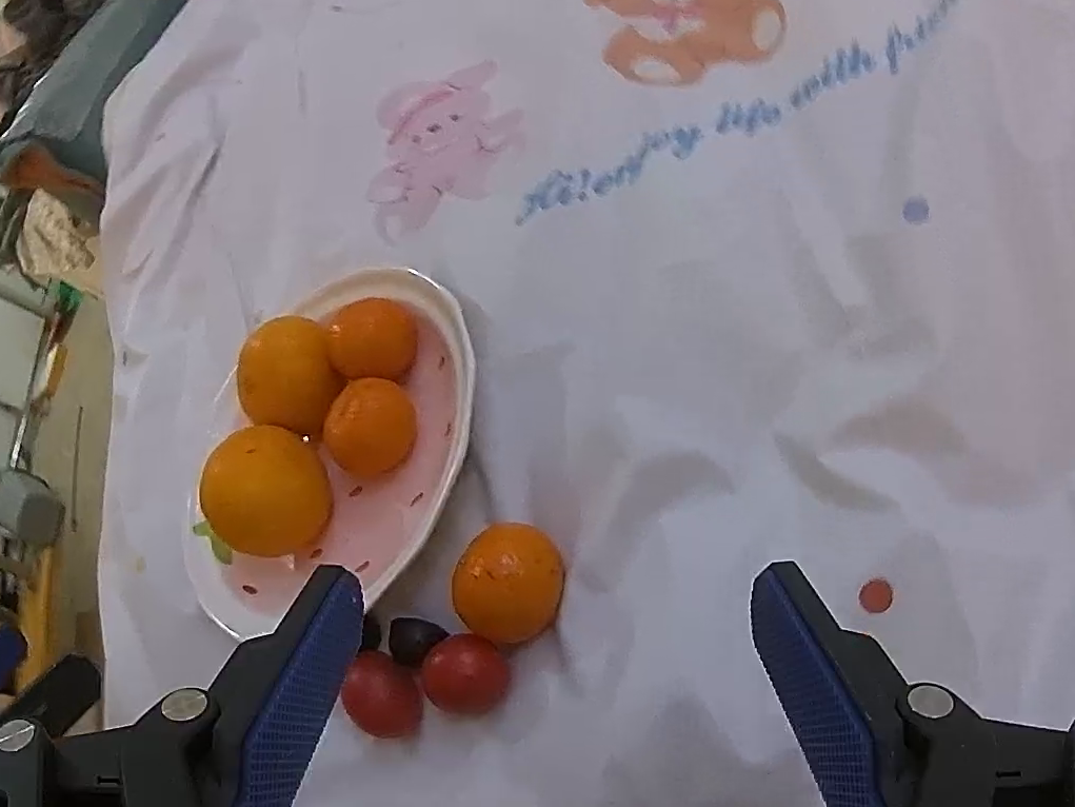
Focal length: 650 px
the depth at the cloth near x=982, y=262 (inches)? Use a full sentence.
In this image, the depth of the cloth near x=982, y=262 is roughly 7.3 in.
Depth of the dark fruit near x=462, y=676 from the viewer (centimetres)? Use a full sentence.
The z-distance from the camera to the dark fruit near x=462, y=676 is 21.5 cm.
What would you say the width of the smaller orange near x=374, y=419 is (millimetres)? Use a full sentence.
The width across the smaller orange near x=374, y=419 works out to 43 mm.
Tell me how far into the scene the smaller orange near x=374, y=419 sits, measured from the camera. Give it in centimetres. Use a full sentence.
Relative to the camera, the smaller orange near x=374, y=419 sits at a depth of 27.4 cm.
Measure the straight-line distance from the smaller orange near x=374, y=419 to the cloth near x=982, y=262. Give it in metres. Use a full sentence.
Taking depth into account, the smaller orange near x=374, y=419 and the cloth near x=982, y=262 are 0.249 m apart.
